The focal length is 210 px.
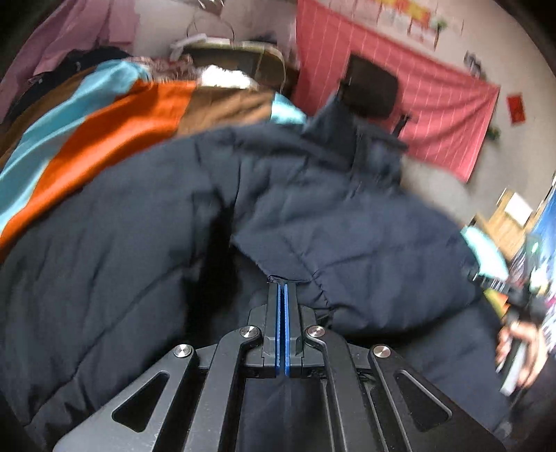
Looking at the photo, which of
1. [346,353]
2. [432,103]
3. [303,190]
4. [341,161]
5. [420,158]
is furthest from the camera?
[420,158]

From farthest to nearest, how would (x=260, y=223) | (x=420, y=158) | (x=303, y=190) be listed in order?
1. (x=420, y=158)
2. (x=303, y=190)
3. (x=260, y=223)

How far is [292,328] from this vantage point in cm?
8.0

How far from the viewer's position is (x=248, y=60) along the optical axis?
0.533 meters

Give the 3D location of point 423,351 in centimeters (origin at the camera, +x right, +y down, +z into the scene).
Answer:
(14.5, 11.8, 15.3)

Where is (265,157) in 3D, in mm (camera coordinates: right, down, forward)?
(-19, -106, 283)

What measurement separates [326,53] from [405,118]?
75.7cm

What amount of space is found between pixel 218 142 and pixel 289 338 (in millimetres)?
271

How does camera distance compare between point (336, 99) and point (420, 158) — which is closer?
point (336, 99)

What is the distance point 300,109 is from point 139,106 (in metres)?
1.503

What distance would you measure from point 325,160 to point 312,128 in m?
0.055

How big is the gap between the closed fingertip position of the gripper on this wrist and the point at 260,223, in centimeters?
10.5

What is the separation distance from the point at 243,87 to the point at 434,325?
1.639ft

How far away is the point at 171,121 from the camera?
28.8 cm

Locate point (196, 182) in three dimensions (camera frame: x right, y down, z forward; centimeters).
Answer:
(-8.0, -5.0, 19.1)

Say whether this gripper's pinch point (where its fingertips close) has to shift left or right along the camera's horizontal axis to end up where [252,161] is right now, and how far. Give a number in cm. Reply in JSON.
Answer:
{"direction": "left", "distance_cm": 3.5}

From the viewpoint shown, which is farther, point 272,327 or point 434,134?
point 434,134

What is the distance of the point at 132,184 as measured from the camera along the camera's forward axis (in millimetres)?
160

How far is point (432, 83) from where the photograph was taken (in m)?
1.052

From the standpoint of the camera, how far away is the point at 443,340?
15.5cm

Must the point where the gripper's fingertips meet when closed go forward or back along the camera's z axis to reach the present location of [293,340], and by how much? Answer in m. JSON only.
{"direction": "back", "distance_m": 0.057}

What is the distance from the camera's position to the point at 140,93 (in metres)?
0.242

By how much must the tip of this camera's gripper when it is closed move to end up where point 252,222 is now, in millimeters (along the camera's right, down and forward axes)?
(-27, -47, 90)

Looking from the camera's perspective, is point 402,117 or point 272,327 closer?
point 272,327

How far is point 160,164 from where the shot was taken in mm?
192

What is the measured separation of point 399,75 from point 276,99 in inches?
60.30

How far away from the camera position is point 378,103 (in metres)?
1.215
